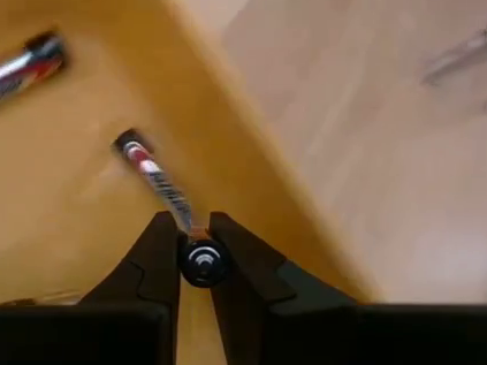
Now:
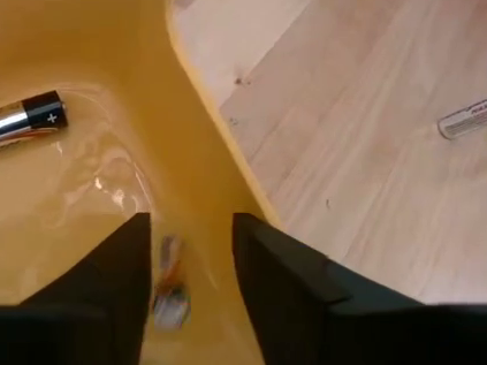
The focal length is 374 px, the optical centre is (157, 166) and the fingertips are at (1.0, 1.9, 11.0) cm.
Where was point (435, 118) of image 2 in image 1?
[420, 63]
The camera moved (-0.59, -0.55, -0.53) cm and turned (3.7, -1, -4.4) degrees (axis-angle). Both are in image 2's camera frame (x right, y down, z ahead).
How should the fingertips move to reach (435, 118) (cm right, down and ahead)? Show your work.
Same point in image 1: (420, 63)
Lens distortion: small
With the camera's turn undone = (420, 63) rotated by (-3.7, 1, 4.4) degrees = (432, 108)
Parallax in y = 108 - 118 = -10 px
Pixels from centre = 108 - 166 = -58 px
Depth = (focal length * move down - pixels from centre * move ahead) / parallax = (374 * (-0.55) - (-58) * (-0.53)) / (-10) = (-205.7 - 30.74) / (-10) = -236.44 / (-10) = 23.6 cm
Right of the camera: about 17.8 cm
Down from the camera: about -3.1 cm
Offset = (right, down, depth) - fingertips = (17.8, -3.1, 23.6) - (1.0, 1.9, 11.0) = (16.8, -5.0, 12.6) cm
Between the fingers? no
